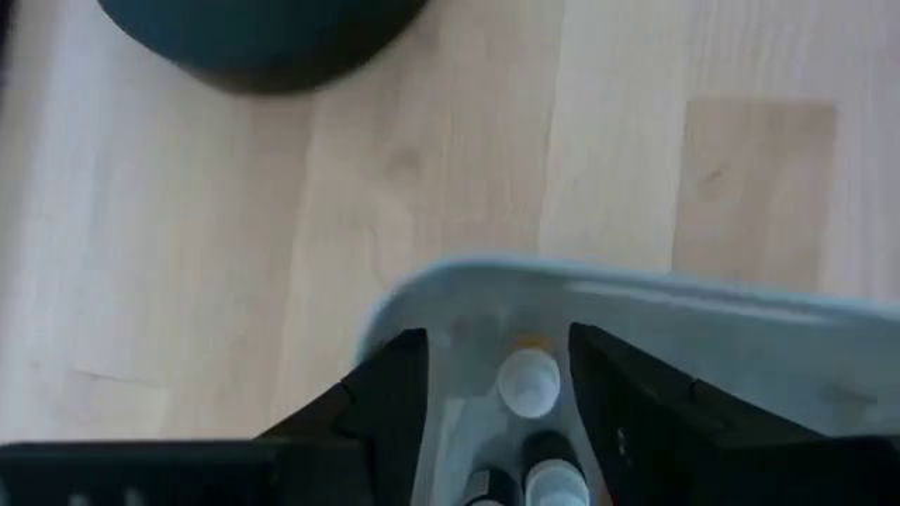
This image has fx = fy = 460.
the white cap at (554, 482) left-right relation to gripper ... right
